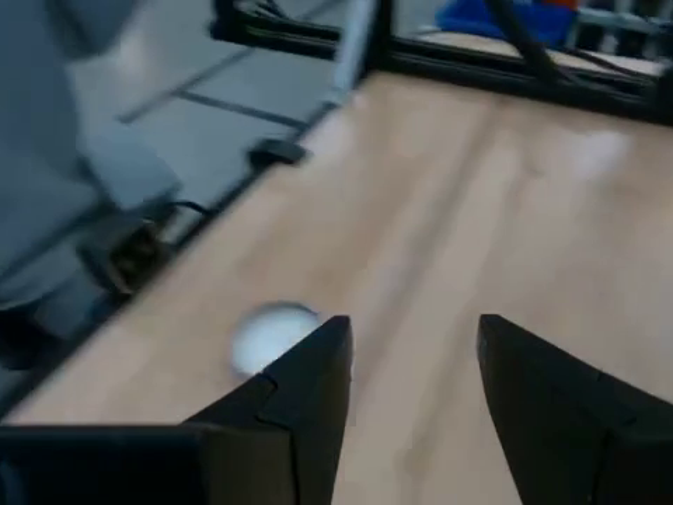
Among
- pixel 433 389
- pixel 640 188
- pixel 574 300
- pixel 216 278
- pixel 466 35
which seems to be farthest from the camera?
pixel 466 35

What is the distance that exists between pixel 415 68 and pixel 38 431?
62.5 centimetres

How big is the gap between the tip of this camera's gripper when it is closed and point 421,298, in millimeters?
227

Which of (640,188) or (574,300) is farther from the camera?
(640,188)

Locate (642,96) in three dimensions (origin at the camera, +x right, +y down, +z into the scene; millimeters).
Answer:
(351, -179, 491)

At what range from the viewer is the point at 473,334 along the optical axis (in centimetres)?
30.5

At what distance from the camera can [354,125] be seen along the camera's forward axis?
510 mm

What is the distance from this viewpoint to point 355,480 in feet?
0.800

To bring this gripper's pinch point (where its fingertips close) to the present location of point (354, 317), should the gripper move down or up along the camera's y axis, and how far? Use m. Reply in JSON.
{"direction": "down", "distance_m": 0.027}

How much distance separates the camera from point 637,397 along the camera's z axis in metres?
0.062

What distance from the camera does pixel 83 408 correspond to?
0.939ft

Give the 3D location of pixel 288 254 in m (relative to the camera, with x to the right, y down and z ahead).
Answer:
(-0.038, 0.002, 0.370)

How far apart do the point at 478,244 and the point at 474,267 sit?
0.027m

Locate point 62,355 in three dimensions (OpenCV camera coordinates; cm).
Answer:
(-18.3, 6.9, 31.5)

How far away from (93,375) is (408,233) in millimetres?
250

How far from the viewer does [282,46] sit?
661mm

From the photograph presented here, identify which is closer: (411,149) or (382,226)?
(382,226)

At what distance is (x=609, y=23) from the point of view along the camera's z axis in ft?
5.864

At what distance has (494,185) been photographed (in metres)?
0.420

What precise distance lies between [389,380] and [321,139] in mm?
296

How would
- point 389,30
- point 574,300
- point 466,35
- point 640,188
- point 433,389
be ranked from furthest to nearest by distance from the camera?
1. point 466,35
2. point 389,30
3. point 640,188
4. point 574,300
5. point 433,389

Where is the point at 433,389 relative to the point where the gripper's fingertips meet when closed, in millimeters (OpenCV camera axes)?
(43, 66, 170)

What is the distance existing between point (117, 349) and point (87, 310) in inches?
1.86

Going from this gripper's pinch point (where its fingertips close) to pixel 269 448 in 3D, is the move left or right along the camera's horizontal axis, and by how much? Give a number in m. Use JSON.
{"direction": "left", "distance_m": 0.026}

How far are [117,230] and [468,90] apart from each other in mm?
442

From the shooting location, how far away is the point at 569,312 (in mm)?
312

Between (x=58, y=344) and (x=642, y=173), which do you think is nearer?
(x=58, y=344)
